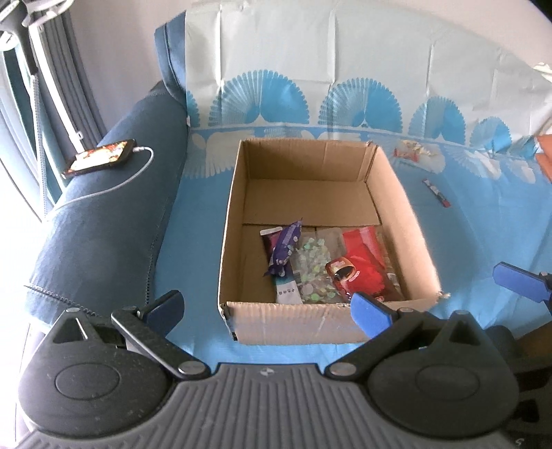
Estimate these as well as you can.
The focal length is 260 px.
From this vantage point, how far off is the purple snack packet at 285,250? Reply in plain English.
The purple snack packet at 285,250 sits 15.6 in from the camera.

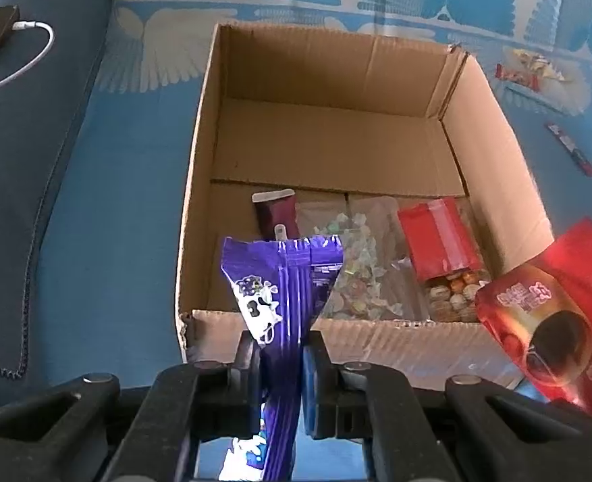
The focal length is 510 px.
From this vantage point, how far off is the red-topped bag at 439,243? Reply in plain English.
The red-topped bag at 439,243 sits 16.9 in from the camera.

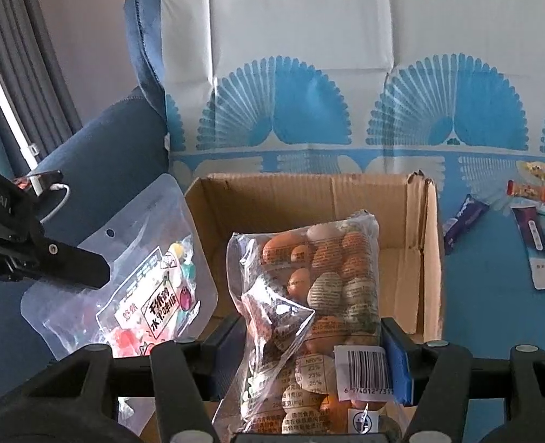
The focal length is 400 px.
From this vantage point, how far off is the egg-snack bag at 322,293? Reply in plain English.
The egg-snack bag at 322,293 sits 5.8 in from the camera.

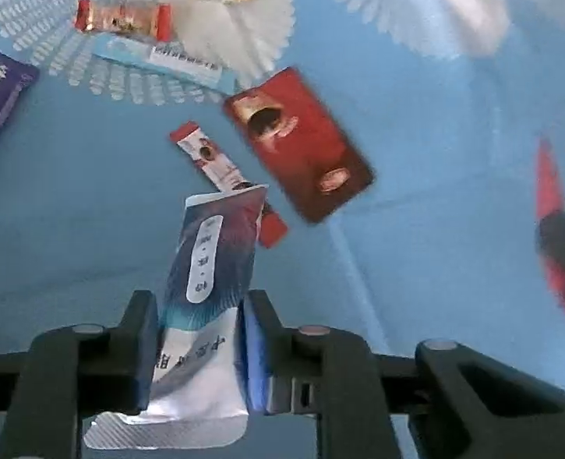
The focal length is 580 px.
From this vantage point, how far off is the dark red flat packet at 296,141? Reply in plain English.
The dark red flat packet at 296,141 sits 17.1 in from the camera.

